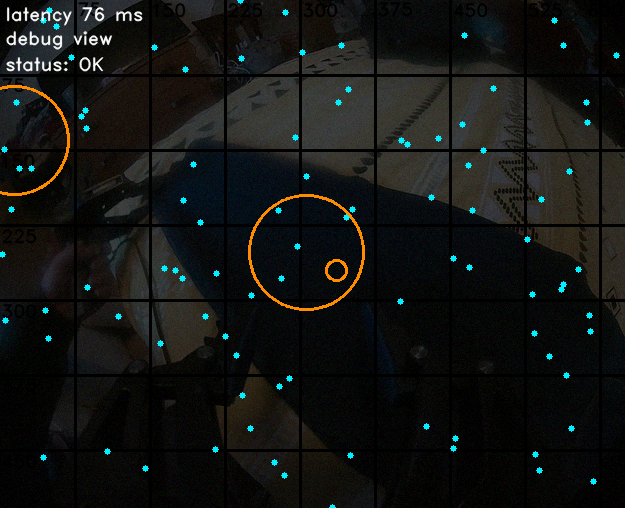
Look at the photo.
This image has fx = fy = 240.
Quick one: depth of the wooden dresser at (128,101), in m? 0.739
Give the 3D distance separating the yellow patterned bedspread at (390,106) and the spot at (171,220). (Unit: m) 0.412
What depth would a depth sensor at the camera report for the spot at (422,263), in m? 0.179
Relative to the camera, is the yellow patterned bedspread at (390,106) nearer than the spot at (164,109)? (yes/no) yes
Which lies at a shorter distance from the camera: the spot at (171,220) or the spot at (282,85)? spot at (171,220)
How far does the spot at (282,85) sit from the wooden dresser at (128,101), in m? 0.880
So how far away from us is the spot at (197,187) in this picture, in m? 0.313
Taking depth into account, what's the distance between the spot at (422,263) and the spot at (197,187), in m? 0.304
